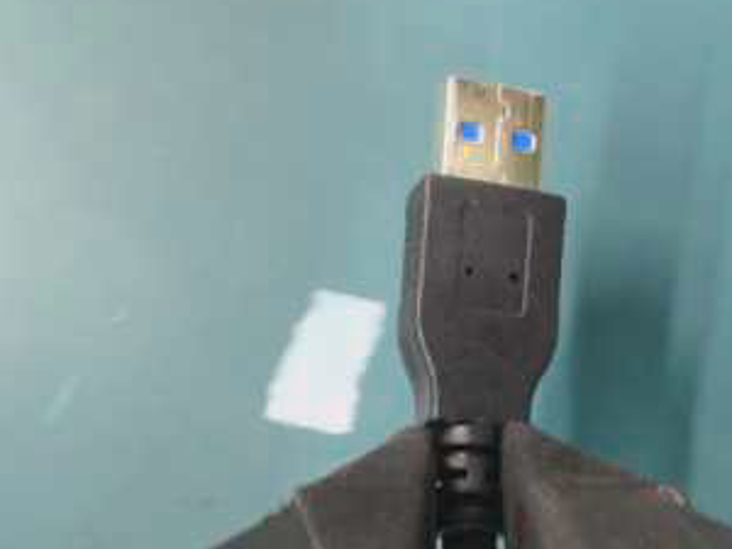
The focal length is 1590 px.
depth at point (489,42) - 8.5 in.
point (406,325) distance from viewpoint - 6.5 in.
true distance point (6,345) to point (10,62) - 1.6 in.
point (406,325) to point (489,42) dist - 2.5 in.
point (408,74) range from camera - 8.4 in.
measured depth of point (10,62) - 8.6 in.
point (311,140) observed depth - 8.3 in.
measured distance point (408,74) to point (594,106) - 1.0 in.
